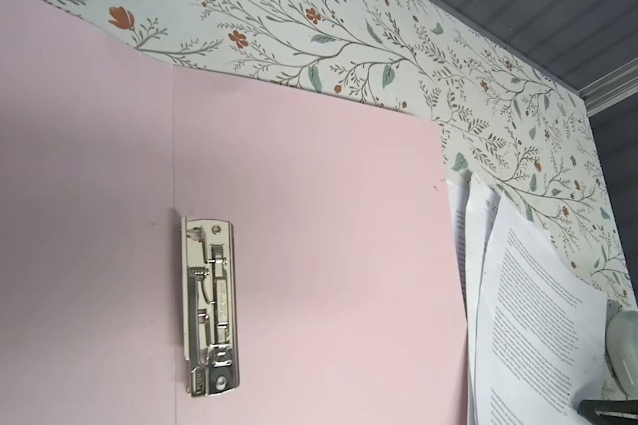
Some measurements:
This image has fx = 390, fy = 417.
The camera sees the pink folder located at (x=1, y=158) at a depth of 7.8 inches.
The width of the silver metal clip located at (x=206, y=236) is 1.2 inches.
